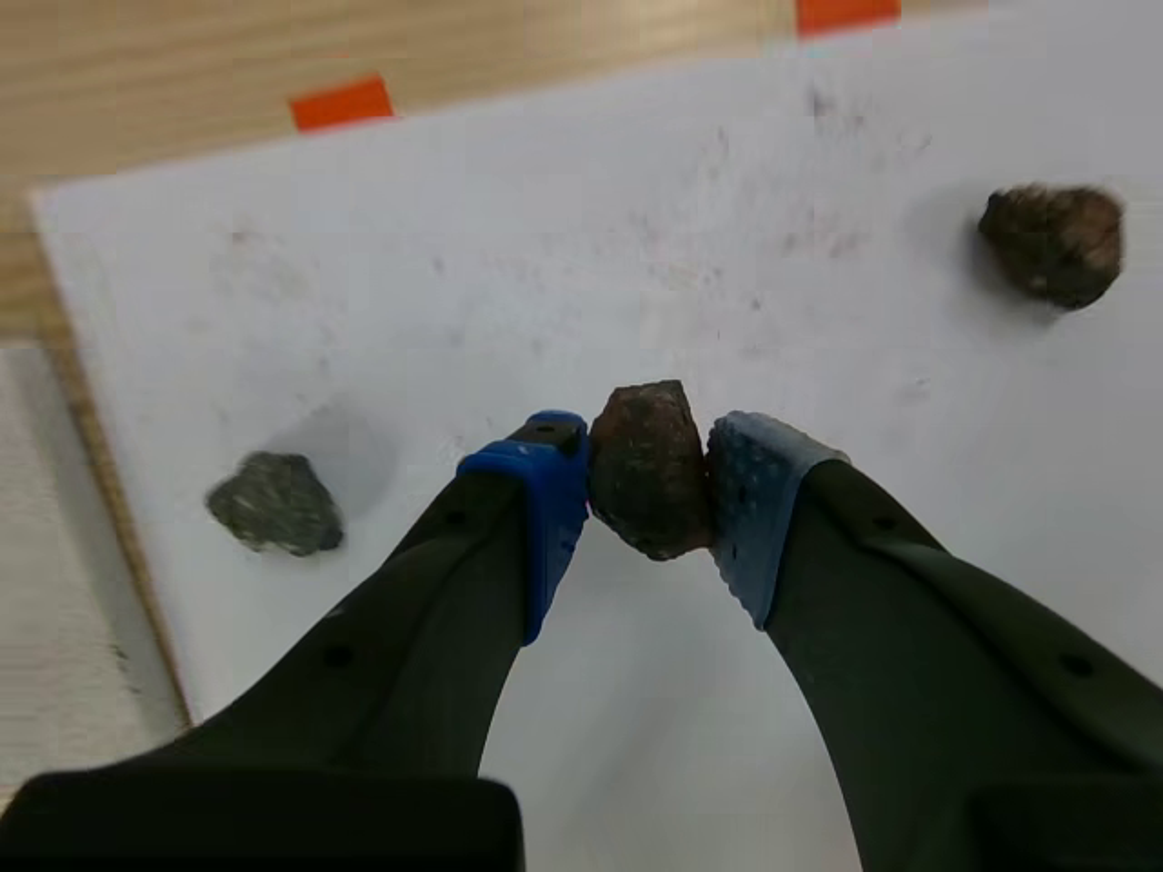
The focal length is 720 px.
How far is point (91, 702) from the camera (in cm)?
15.8
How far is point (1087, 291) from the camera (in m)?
0.136
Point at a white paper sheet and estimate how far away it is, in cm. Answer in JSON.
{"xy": [547, 238], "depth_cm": 14.9}
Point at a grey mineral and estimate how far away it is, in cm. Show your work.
Location: (275, 504)
Edges: (238, 464), (320, 551)
Size in pixels = sqrt((320 - 238)**2 + (551 - 464)**2) = 120 px
Physical size ~ 2.4 cm
Distance = focal length * physical size / size in pixels = 720 * 2.4 / 120 = 14.4 cm
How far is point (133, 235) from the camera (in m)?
0.149
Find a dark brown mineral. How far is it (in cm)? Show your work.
Location: (1053, 242)
Edges: (1046, 303), (1053, 188)
Size in pixels = sqrt((1053 - 1046)**2 + (303 - 188)**2) = 115 px
Physical size ~ 2.2 cm
Distance = focal length * physical size / size in pixels = 720 * 2.2 / 115 = 13.8 cm
